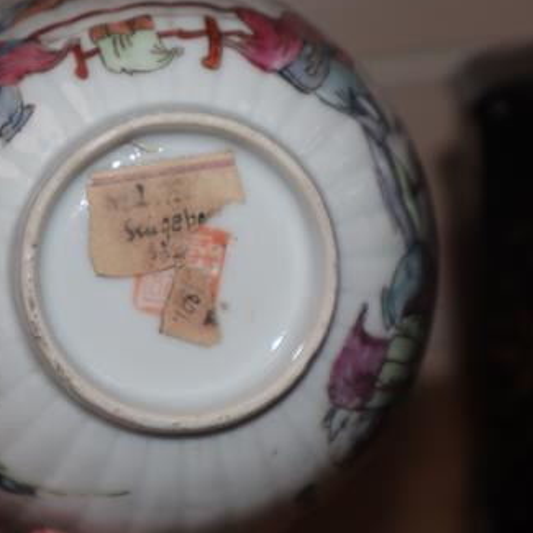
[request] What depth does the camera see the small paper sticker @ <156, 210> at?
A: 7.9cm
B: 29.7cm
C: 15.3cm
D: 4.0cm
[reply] B: 29.7cm
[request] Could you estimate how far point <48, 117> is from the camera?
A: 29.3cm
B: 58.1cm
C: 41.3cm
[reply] A: 29.3cm
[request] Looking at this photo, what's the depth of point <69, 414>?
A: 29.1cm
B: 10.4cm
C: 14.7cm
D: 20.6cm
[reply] A: 29.1cm
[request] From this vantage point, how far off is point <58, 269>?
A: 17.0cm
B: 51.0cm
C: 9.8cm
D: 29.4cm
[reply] D: 29.4cm
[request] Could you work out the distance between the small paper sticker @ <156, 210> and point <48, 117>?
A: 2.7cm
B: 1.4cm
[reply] A: 2.7cm
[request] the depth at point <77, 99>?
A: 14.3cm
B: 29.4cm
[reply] B: 29.4cm
